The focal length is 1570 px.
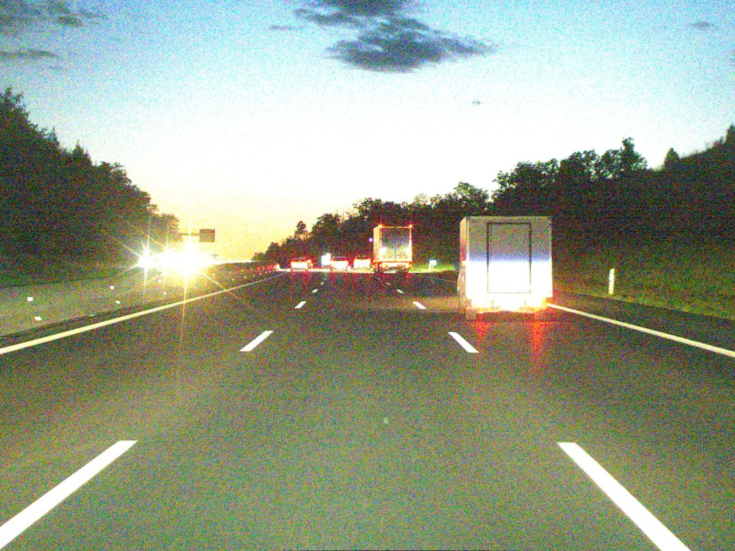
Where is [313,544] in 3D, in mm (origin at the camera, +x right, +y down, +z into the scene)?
(-283, 1401, 8261)

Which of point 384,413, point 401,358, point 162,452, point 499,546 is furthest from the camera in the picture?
point 401,358

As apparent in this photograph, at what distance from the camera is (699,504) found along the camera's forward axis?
962cm

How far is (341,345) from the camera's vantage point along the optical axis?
1020 inches

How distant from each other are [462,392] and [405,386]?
860mm

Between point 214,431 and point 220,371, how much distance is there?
6.49 m

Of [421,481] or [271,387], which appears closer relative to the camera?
[421,481]

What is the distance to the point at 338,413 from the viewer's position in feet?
49.1

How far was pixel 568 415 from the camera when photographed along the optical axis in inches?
592

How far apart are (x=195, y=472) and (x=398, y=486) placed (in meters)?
1.50

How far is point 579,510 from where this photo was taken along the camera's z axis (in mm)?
9374

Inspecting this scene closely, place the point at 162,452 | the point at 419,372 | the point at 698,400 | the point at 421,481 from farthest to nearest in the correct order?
the point at 419,372 → the point at 698,400 → the point at 162,452 → the point at 421,481

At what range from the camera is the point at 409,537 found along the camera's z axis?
8.53 m

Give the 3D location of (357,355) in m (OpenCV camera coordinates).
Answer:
(-0.15, 1.17, 23.23)

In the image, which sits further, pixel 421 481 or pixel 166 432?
pixel 166 432

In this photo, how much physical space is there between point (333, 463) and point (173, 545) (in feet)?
11.0

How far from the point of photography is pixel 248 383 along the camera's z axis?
18.7 metres

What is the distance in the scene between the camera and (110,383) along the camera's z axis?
1810 centimetres

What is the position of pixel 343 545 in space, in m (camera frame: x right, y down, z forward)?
(-0.13, 1.41, 8.31)

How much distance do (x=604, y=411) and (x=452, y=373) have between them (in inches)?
191

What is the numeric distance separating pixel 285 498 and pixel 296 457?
5.82 feet

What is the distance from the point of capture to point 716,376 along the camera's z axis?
755 inches

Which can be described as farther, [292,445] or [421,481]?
[292,445]
